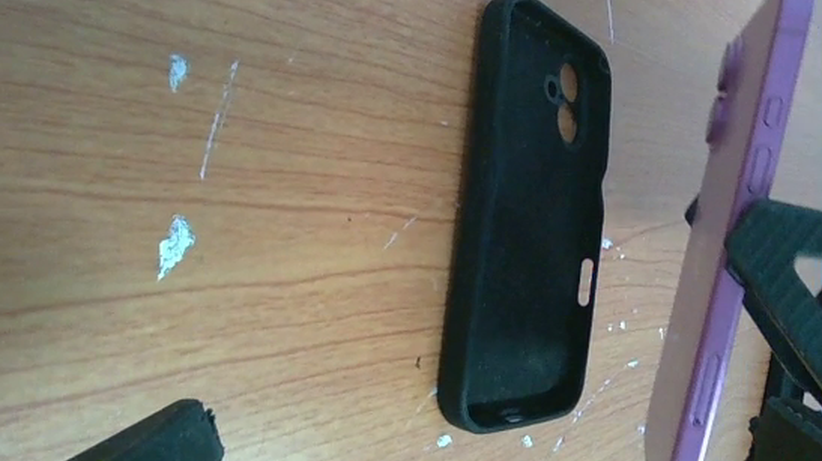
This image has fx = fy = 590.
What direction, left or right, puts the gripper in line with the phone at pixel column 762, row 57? right
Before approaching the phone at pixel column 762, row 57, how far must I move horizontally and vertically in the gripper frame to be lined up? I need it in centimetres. right: 6.7, up: 4.8
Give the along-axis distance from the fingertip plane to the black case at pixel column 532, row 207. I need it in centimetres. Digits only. 12.9
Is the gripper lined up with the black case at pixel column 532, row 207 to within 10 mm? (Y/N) N.
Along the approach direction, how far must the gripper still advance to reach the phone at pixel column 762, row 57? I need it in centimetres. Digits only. 7.4
